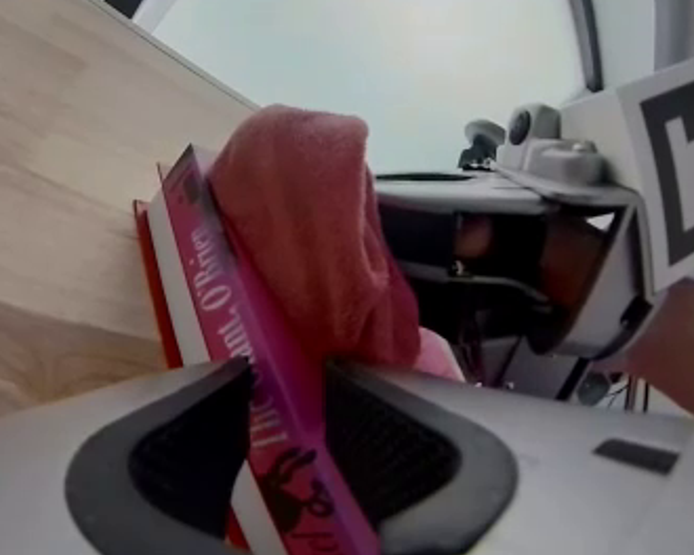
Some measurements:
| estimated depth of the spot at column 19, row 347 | 87 millimeters |
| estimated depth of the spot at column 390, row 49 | 813 millimeters |
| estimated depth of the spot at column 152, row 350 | 137 millimeters |
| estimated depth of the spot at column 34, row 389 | 86 millimeters |
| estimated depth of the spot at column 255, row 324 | 111 millimeters |
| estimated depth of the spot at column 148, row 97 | 230 millimeters |
